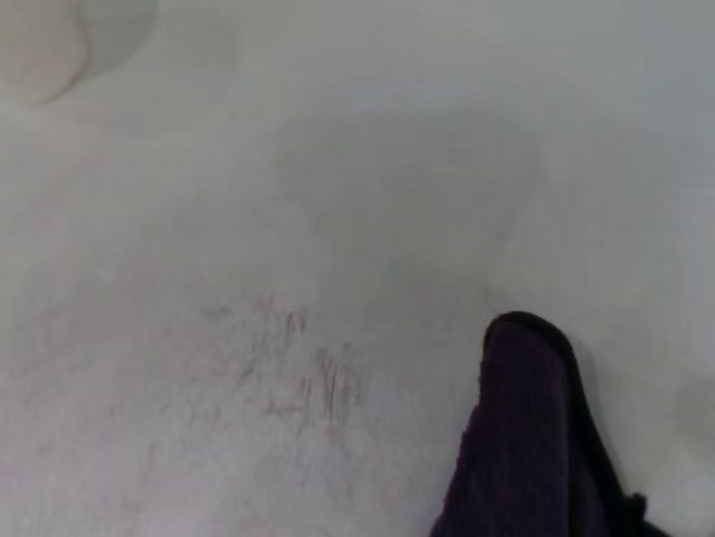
Give the depth of pixel x=421, y=41 relative to the camera. Give it in m. Tell me briefly.
0.309 m or so.
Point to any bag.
I can't find the bag in this picture.
The streaks at x=292, y=369 or pixel x=64, y=226: which one is farther away from the camera? Answer in a sentence.
My answer is pixel x=64, y=226.
